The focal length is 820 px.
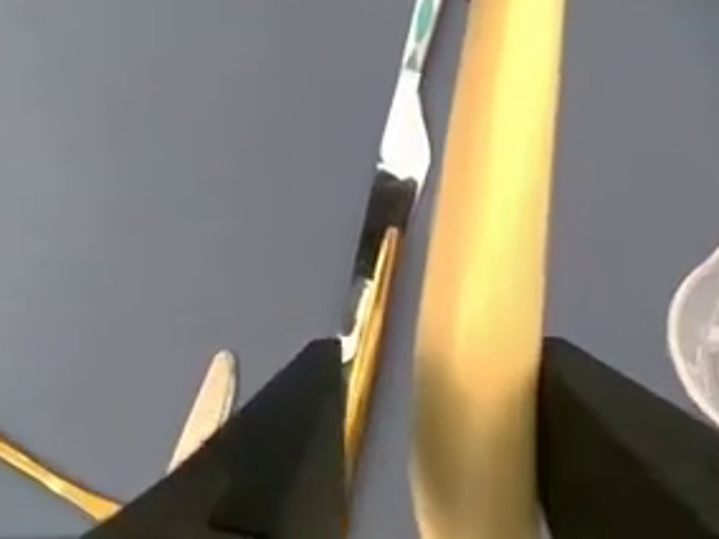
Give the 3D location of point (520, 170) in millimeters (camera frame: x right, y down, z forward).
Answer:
(19, -12, 99)

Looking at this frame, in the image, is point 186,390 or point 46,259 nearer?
point 186,390

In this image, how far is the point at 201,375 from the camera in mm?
313

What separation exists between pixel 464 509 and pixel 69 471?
0.880 ft

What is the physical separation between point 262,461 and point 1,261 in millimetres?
335

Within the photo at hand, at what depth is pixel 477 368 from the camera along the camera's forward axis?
96mm

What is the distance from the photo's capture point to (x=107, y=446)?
0.32 m

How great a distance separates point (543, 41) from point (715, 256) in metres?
0.17

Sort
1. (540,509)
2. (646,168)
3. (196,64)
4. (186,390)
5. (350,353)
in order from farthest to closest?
(196,64)
(186,390)
(350,353)
(646,168)
(540,509)

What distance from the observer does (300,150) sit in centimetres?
31.9

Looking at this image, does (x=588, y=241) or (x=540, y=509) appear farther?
(x=588, y=241)

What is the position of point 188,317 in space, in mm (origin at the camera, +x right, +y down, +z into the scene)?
(-67, 19, 321)

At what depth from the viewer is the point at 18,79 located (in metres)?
0.39

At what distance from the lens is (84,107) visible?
369 millimetres

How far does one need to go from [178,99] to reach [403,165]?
11.1cm

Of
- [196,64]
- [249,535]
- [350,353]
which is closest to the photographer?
[249,535]

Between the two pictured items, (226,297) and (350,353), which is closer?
(350,353)

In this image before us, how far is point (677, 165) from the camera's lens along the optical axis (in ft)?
0.86

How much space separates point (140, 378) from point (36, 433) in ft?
0.18

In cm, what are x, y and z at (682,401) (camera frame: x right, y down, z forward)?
(9.7, 3.9, 24.7)

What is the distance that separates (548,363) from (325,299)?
207 millimetres

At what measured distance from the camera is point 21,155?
377 millimetres

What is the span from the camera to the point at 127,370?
1.073ft
